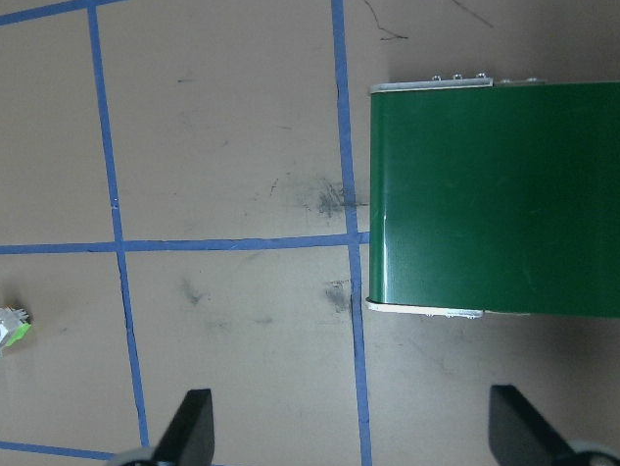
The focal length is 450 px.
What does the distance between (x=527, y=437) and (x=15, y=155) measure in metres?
0.54

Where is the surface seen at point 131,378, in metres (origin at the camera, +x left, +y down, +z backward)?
(0.191, 0.155, -0.487)

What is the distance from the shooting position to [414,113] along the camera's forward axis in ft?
1.01

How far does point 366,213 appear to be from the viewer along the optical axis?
397mm

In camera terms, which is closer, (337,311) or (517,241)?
(517,241)

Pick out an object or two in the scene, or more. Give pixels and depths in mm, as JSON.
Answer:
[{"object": "belt", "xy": [497, 194], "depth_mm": 302}]

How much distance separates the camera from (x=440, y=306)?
318 mm

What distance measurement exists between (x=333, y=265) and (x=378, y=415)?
0.479 feet

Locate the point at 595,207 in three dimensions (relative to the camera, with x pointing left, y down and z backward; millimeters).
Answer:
(-182, -16, -287)

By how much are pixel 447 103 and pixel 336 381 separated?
266 mm

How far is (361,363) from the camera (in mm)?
417

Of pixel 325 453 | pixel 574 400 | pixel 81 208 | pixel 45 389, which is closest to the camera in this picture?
pixel 574 400

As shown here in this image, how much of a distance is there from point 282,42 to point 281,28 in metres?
0.01

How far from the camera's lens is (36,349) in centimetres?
51.6

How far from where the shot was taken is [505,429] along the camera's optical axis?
0.434 feet

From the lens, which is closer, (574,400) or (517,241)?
(517,241)

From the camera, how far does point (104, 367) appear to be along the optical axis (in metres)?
0.49

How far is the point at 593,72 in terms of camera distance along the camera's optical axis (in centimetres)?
33.9
